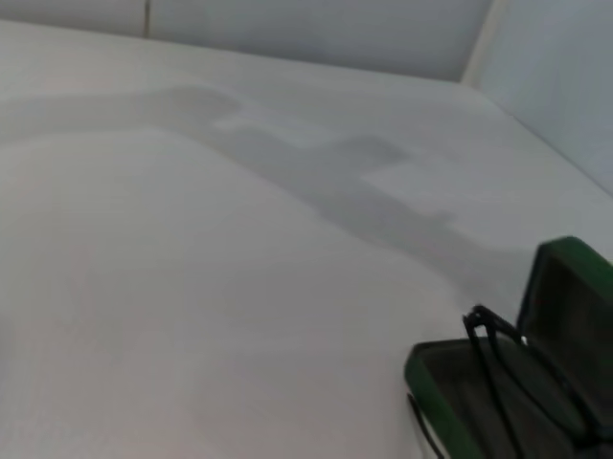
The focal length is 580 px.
- nearer the camera? the spot at (x=224, y=355) or the spot at (x=194, y=258)
- the spot at (x=224, y=355)
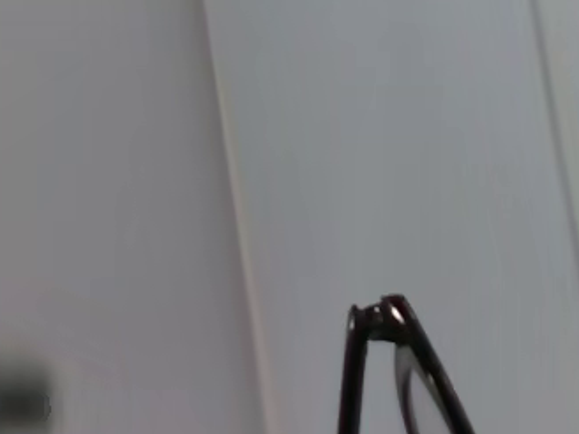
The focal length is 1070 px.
- nearer the camera? the spot at (x=576, y=101) or the spot at (x=53, y=0)
- the spot at (x=576, y=101)
